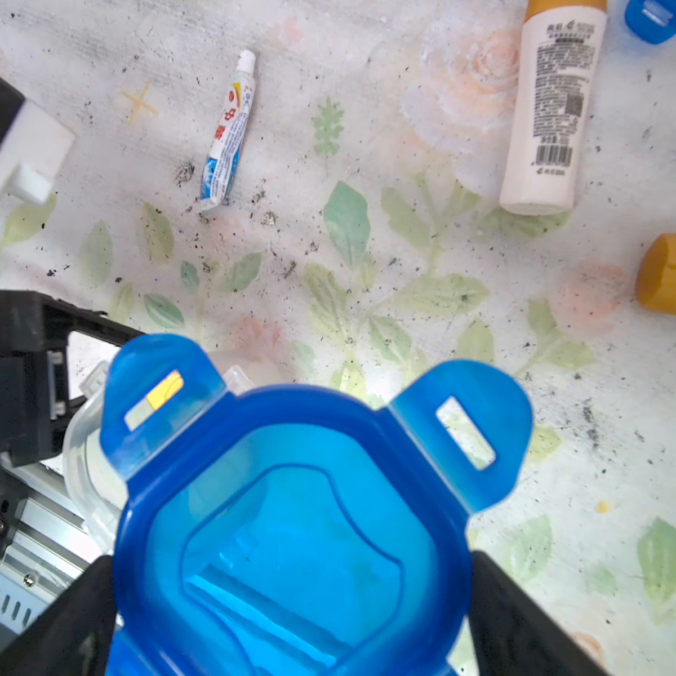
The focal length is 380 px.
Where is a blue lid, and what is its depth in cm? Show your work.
Location: (293, 559)
Edges: (127, 505), (489, 505)
Size in pixels = 489 - 127 = 362 px
Physical size ≈ 8.6 cm
Distance = focal length × physical size / size in pixels = 380 × 8.6 / 362 = 9.0 cm
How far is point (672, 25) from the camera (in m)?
0.22
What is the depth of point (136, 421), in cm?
9.2
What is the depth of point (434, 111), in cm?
24.9
